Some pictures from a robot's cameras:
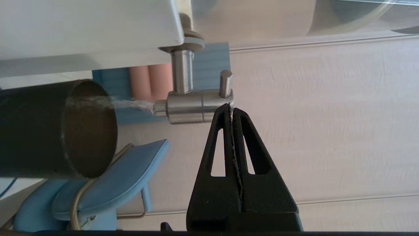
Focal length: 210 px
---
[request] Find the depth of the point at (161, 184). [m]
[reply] Roughly 1.35 meters
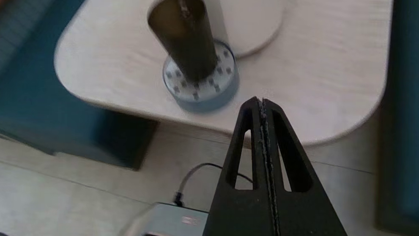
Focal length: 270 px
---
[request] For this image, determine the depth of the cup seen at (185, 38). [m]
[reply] Roughly 0.34 meters
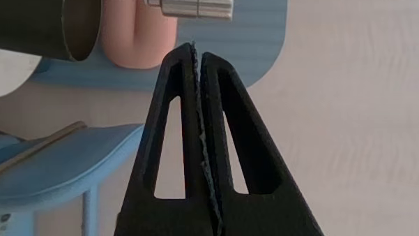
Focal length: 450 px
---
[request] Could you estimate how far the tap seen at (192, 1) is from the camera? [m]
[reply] Roughly 0.32 meters
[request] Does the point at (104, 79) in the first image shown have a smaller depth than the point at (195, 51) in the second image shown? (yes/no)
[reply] No
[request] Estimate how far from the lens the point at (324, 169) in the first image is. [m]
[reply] Roughly 1.26 meters
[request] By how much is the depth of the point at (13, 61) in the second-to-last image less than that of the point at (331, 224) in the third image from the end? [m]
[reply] 0.19 meters
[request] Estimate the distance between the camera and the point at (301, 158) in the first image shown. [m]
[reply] Roughly 1.25 meters
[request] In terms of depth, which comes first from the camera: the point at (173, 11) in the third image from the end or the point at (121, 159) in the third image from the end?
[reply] The point at (173, 11) in the third image from the end
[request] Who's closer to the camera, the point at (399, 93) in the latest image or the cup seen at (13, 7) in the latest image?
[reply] The cup seen at (13, 7) in the latest image
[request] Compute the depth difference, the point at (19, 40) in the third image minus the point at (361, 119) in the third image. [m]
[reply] Roughly -1.02 meters
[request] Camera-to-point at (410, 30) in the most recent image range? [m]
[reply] Roughly 1.28 meters
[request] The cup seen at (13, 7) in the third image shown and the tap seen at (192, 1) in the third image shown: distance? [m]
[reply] Roughly 0.13 meters
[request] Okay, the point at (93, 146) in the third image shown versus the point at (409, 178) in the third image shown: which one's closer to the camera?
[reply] The point at (93, 146) in the third image shown
